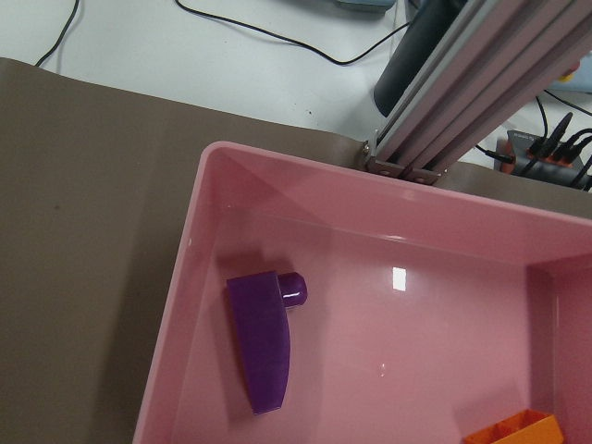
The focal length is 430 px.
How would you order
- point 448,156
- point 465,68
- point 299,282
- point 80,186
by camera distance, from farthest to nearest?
point 80,186
point 299,282
point 448,156
point 465,68

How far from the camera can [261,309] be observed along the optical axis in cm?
31.1

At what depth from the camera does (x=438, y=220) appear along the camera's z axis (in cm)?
32.7

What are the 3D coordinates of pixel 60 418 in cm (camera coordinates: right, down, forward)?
(-16.8, 13.8, 30.5)

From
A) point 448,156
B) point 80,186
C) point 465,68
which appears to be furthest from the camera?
point 80,186

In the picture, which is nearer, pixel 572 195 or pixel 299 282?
pixel 299 282

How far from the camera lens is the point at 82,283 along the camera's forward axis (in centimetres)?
33.0

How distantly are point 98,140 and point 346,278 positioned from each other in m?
0.237

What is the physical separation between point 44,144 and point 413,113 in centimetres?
29.2

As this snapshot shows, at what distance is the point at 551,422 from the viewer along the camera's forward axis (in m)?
0.318

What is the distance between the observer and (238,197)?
342mm

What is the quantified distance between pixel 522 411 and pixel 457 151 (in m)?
0.220

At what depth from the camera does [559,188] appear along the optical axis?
1.341 feet

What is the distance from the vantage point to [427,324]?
0.356m

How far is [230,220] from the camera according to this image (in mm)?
356

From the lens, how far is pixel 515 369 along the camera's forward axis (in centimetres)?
35.5

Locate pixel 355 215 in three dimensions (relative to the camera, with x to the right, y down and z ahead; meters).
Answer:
(0.047, -0.007, 0.342)

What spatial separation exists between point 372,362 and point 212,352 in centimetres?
12.6

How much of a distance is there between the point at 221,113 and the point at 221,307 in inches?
6.69

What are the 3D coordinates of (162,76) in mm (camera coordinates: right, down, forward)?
(-156, -173, 501)

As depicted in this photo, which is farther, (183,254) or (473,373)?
(473,373)

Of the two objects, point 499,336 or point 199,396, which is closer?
point 199,396

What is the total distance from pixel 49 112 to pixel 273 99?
24.2cm
